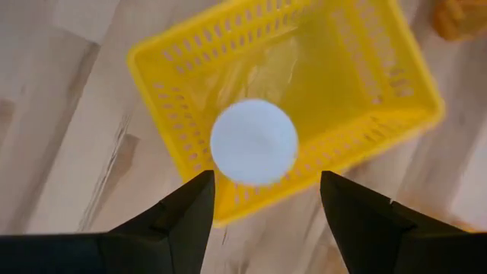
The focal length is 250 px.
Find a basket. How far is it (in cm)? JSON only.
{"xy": [322, 56], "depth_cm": 19.3}
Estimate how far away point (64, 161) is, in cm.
19.5
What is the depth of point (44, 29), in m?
0.192
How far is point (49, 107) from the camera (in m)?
0.194
